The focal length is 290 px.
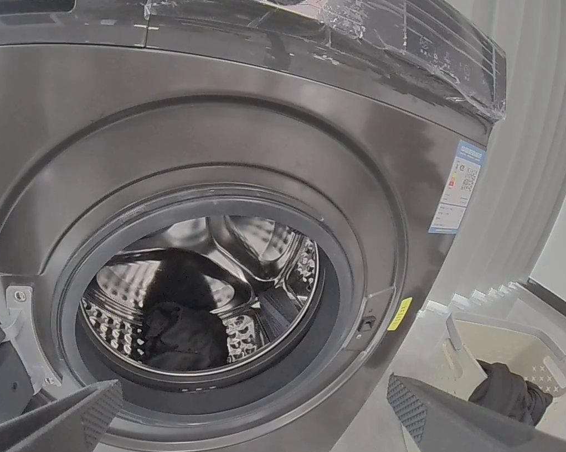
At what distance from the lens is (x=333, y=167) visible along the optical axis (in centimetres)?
24.1

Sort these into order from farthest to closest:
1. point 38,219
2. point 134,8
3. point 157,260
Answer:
point 157,260 > point 38,219 > point 134,8

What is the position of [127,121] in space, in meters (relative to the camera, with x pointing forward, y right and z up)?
(0.164, -0.099, 0.069)

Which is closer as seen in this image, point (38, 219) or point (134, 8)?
point (134, 8)

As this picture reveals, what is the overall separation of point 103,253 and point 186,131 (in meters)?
0.111

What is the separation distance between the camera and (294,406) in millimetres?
387

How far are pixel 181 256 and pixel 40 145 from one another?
0.422m

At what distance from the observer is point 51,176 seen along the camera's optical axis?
15.6 centimetres

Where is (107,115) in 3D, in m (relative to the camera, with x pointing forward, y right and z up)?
(0.155, -0.109, 0.071)

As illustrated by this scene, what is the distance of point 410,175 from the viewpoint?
0.272m

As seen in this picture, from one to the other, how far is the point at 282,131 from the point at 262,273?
459 mm

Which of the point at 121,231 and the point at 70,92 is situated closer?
the point at 70,92

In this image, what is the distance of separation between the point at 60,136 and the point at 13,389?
0.207 m

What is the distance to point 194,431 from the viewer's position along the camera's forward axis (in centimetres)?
32.9

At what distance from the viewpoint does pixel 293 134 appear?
0.214 metres

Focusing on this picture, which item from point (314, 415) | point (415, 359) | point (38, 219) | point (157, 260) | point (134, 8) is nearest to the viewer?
point (134, 8)

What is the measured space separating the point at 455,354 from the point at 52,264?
2.386ft

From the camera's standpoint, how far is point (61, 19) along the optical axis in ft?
0.383

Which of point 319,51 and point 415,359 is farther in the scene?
point 415,359

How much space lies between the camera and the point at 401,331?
1.286ft

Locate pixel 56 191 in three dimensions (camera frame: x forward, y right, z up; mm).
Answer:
(162, -156, 26)

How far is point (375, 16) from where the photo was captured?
0.187 metres

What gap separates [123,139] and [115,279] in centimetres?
43.1
